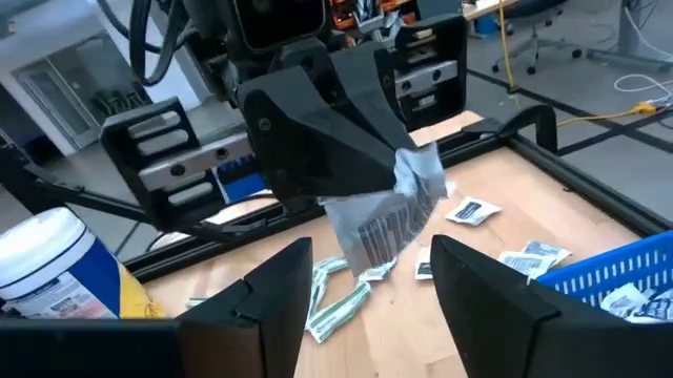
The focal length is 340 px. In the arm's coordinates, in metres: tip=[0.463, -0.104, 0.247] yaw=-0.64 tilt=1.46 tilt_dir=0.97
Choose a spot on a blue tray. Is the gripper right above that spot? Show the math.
Blue tray: at (636, 264)
Spot straight below the gripper: (370, 249)
Gap right in the picture ≈ 0.182 m
Gap up in the picture ≈ 0.134 m (measured parallel to the ground, though from here the point appears below the landing spot)
Picture right, in the arm's axes = (cos(yaw), sin(yaw)) = (cos(-0.64), sin(-0.64)) = (0.802, -0.597)
Picture up, in the arm's axes = (-sin(yaw), cos(yaw)) = (0.597, 0.802)
Move = gap right * picture right + gap up * picture up = 0.182 * (0.802, -0.597) + 0.134 * (0.597, 0.802) = (0.226, -0.001) m
Goal = tip + move = (0.463, -0.104) + (0.226, -0.001) = (0.689, -0.105) m
Distance to move = sqrt(0.226^2 + (-0.001)^2) = 0.226 m
Lined up (within 0.02 m)? 0.226 >= 0.02, so no
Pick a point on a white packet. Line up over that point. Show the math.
White packet: at (475, 209)
Spot straight below the gripper: (370, 249)
Gap right in the picture ≈ 0.105 m
Gap up in the picture ≈ 0.310 m
Picture right, in the arm's axes = (cos(yaw), sin(yaw)) = (cos(-0.64), sin(-0.64)) = (0.802, -0.597)
Picture up, in the arm's axes = (-sin(yaw), cos(yaw)) = (0.597, 0.802)
Move = gap right * picture right + gap up * picture up = 0.105 * (0.802, -0.597) + 0.310 * (0.597, 0.802) = (0.269, 0.186) m
Goal = tip + move = (0.463, -0.104) + (0.269, 0.186) = (0.732, 0.082) m
Distance to move = sqrt(0.269^2 + 0.186^2) = 0.327 m
Lined up already (within 0.02 m)? 0.327 >= 0.02, so no
